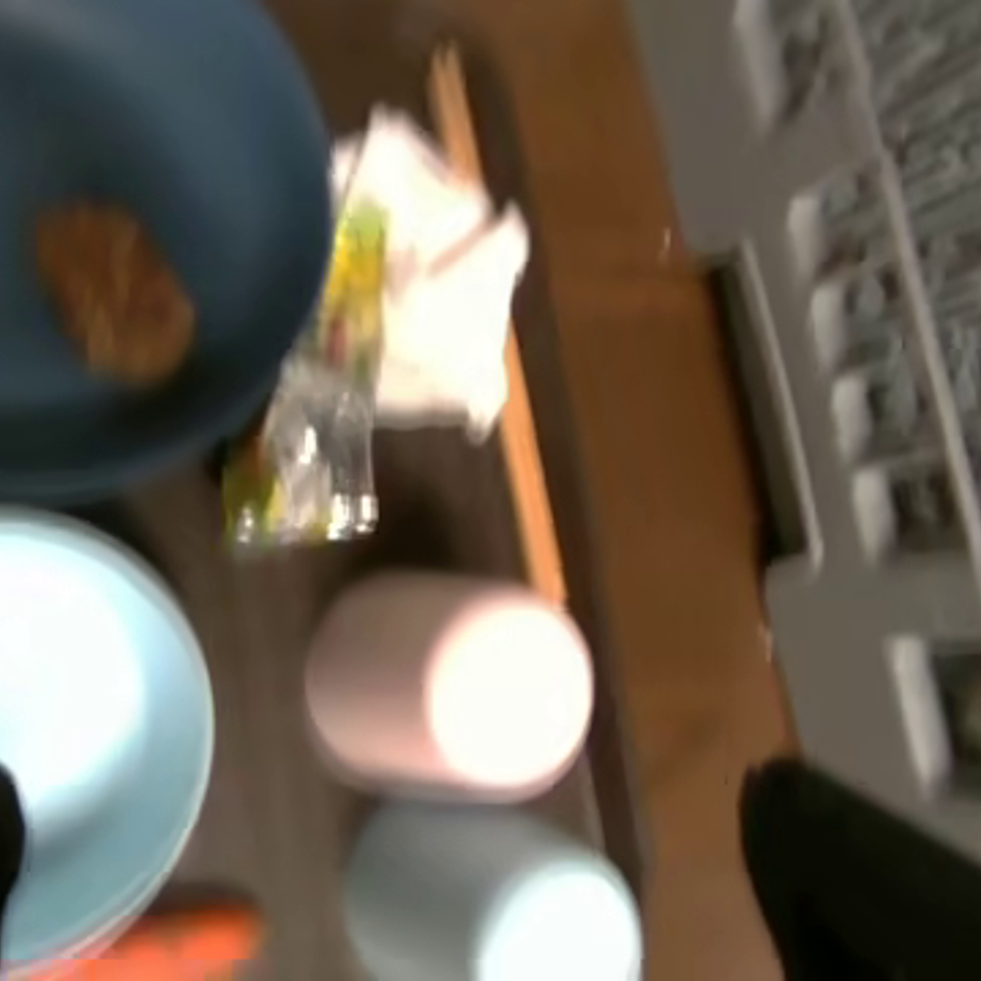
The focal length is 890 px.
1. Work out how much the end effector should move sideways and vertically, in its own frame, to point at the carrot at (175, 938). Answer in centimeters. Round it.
left by 6 cm, down by 17 cm
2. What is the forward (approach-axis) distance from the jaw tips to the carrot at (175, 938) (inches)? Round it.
4 in
